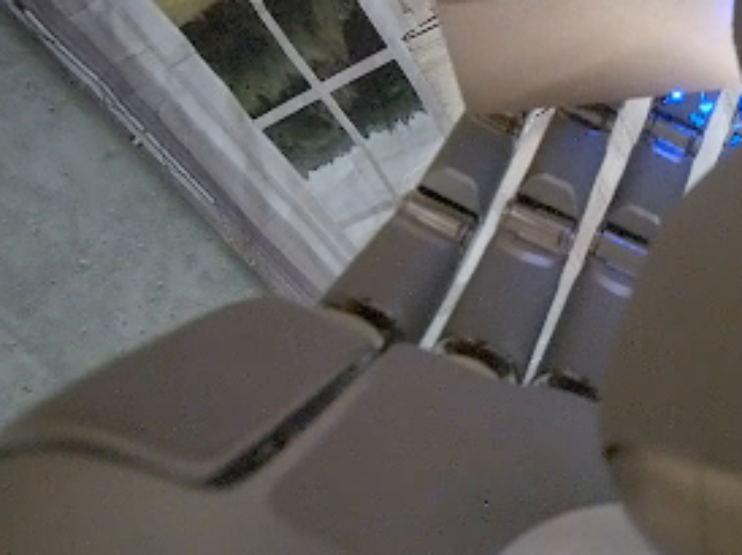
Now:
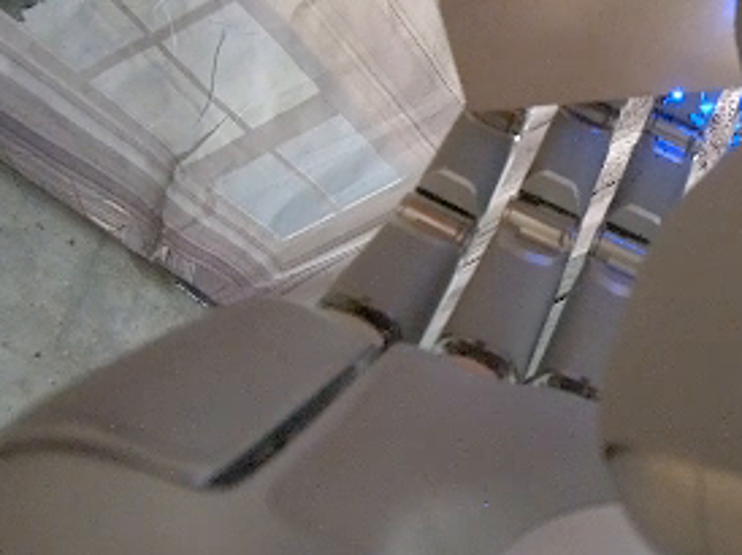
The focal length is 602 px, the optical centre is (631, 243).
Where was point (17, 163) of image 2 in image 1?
[276, 288]
